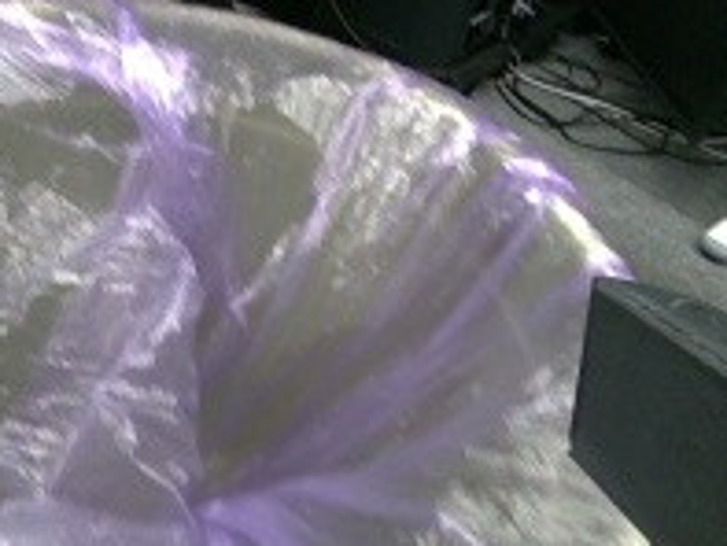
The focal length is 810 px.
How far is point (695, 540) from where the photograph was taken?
0.09 m

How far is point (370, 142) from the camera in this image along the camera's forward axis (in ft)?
0.71

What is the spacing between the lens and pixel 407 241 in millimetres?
218

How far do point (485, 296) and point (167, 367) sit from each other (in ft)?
0.28

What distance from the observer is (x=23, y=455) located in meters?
0.16

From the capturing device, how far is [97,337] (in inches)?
7.08

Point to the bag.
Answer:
(201, 374)

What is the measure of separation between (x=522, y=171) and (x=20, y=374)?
0.13 meters

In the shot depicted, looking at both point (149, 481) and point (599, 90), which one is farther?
point (599, 90)

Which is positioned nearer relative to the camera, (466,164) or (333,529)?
(333,529)

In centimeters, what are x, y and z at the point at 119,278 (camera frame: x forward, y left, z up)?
(18.8, 5.9, -0.1)

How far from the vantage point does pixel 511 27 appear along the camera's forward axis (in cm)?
189.6

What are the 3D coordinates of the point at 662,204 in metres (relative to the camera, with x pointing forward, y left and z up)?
(1.740, -0.580, 0.137)

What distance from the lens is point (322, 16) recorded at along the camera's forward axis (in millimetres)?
1739

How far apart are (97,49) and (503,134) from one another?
0.11 m

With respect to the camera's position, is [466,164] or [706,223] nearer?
[466,164]

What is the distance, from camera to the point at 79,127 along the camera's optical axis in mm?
203

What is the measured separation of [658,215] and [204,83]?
1.62 m
